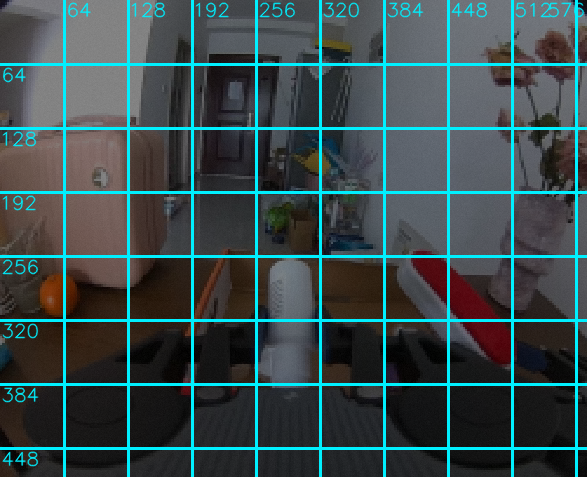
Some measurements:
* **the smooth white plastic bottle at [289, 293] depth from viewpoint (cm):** 14.5
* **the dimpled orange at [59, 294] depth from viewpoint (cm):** 26.1
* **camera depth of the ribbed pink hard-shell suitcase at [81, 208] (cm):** 28.2
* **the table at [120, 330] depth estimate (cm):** 28.6
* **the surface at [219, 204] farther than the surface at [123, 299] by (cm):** 281.5
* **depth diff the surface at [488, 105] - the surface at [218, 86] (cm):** -315.3
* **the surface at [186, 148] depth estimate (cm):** 352.6
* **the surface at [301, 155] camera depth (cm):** 268.3
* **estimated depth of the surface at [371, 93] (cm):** 186.5
